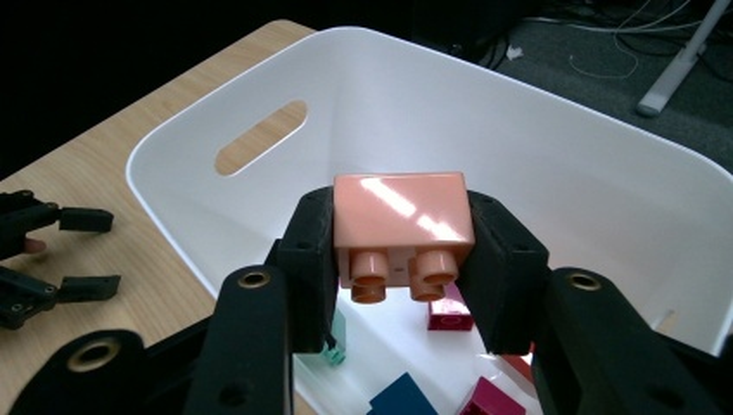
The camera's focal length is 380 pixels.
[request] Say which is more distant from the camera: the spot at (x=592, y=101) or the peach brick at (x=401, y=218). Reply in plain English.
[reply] the spot at (x=592, y=101)
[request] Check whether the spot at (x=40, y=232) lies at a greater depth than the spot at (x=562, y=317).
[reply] Yep.
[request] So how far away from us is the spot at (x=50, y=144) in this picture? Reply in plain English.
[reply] 67.0 cm, roughly.
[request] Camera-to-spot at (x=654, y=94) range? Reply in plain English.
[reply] Around 128.7 cm.
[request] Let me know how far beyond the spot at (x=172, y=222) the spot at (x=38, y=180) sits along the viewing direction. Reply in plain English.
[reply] Roughly 22.2 cm.
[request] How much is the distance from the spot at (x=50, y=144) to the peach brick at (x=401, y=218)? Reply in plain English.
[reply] Best guess: 82.3 cm.
